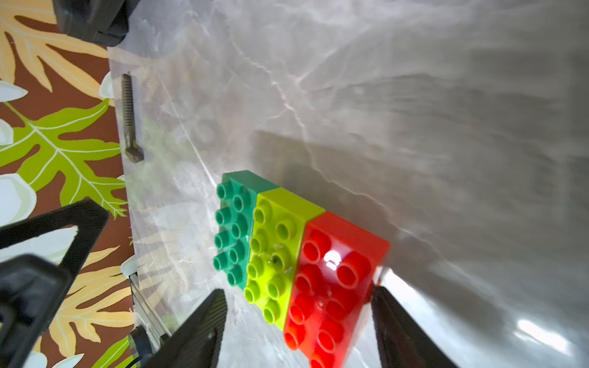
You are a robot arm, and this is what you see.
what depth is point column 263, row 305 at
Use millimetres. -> around 119 millimeters
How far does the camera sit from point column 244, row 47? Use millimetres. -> around 153 millimeters
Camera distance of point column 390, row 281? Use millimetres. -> around 109 millimeters
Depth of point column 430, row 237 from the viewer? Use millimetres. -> around 95 millimeters
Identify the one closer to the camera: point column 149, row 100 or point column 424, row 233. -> point column 424, row 233
